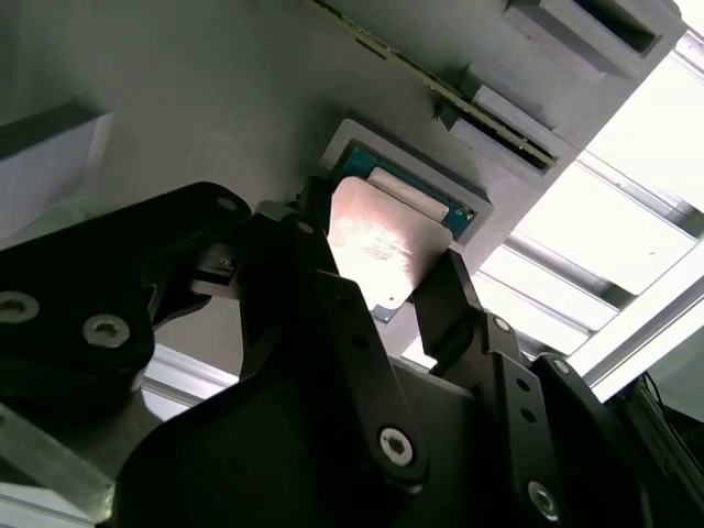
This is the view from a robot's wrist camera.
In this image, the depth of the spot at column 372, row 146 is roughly 13.6 centimeters.
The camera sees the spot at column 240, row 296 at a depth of 11.2 centimeters.
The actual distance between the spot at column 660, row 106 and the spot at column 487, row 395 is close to 12.0 centimeters.
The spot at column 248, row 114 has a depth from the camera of 14.4 centimeters.
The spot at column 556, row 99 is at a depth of 13.6 centimeters.
